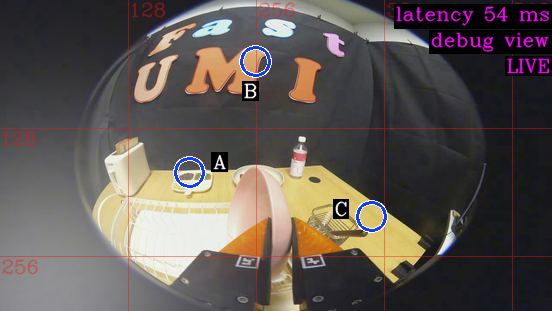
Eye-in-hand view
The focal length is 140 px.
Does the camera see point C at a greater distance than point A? no
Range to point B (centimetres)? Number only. 50.2
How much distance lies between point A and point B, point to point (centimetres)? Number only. 65.3
